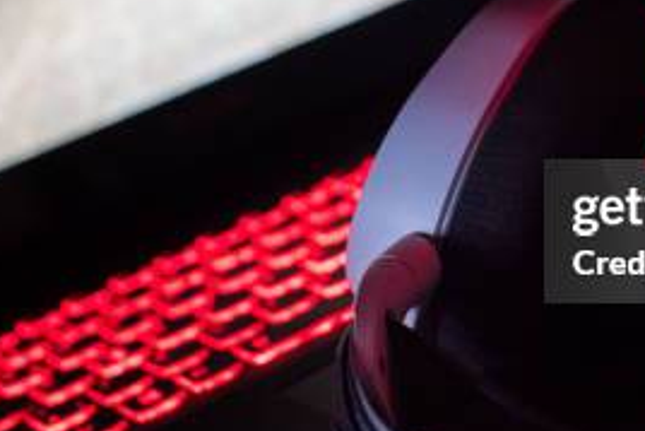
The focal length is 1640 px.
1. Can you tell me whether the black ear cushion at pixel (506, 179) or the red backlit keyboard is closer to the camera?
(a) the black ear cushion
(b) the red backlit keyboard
(a)
